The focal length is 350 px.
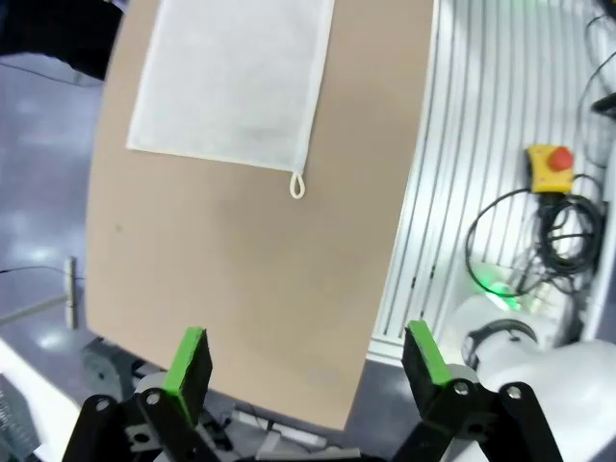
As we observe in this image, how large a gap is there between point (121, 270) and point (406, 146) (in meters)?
0.563

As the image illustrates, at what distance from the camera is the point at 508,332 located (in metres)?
0.441

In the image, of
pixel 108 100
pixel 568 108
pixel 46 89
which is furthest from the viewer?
pixel 46 89

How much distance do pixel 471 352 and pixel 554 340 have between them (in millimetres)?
262

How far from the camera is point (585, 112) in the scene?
490 millimetres

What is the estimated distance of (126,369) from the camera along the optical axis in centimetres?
136.2

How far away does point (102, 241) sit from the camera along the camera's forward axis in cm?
62.6

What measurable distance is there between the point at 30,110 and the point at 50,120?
1.138 feet

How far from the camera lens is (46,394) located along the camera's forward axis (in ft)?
2.638

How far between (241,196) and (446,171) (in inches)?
14.04

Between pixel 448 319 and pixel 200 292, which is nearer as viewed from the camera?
pixel 200 292

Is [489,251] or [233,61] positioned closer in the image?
[233,61]

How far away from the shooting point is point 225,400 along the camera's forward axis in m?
1.660

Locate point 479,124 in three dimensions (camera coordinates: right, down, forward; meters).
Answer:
(0.310, -0.202, 0.554)

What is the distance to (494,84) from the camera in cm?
53.5

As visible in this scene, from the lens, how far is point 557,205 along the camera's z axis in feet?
1.649

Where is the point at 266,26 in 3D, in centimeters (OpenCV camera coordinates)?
(-6.6, -33.7, 48.7)

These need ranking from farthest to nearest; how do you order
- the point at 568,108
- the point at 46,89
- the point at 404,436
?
1. the point at 46,89
2. the point at 404,436
3. the point at 568,108

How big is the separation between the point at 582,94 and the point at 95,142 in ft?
3.210

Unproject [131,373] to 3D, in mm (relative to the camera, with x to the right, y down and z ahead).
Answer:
(-815, 633, 1393)

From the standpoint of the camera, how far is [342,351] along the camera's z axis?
52.7 cm

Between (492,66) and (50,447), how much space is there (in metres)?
1.770
